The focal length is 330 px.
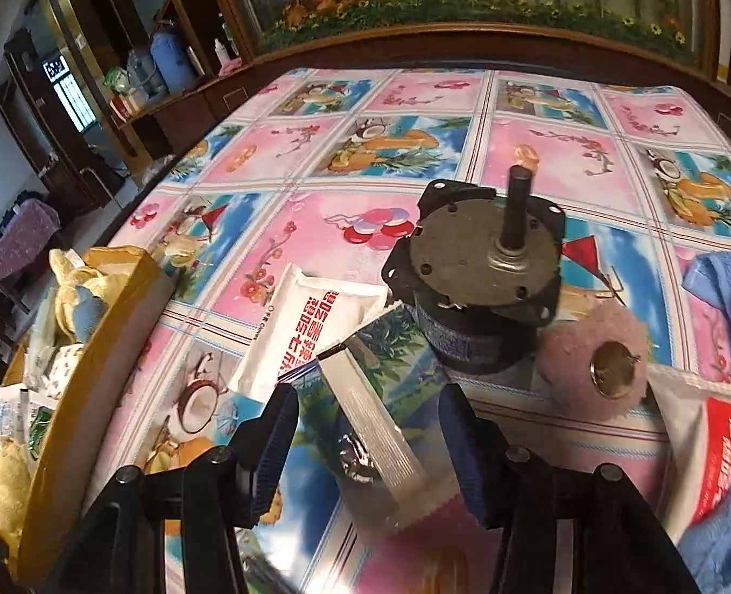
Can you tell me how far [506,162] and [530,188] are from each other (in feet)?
0.57

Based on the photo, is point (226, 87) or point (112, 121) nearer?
point (226, 87)

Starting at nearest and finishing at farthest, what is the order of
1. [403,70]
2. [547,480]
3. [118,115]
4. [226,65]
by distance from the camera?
[547,480]
[403,70]
[226,65]
[118,115]

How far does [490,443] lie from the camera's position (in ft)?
0.26

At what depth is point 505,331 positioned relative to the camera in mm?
108

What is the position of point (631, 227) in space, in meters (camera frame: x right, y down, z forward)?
(0.179, -0.048, 0.167)

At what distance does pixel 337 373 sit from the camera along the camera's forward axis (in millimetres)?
138

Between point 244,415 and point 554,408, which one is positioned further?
point 244,415

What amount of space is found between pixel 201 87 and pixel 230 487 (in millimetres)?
1550

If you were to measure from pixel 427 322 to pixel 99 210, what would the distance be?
3.85 metres

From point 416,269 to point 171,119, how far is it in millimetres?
1723

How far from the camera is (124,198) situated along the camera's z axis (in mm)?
2430

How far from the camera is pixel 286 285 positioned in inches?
7.23

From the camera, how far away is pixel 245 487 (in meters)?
0.07

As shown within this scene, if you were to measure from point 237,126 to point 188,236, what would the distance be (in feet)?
0.72

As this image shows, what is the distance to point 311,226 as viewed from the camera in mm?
231

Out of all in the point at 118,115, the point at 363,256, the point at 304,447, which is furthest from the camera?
the point at 118,115

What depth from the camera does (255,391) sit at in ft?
0.51

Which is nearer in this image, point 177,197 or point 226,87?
point 177,197

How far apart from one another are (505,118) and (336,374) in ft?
0.96

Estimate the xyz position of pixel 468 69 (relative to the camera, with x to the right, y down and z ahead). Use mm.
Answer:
(150, -339, 391)

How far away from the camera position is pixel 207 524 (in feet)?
0.16

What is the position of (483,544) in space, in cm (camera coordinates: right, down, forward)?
(4.6, 9.7, 9.7)
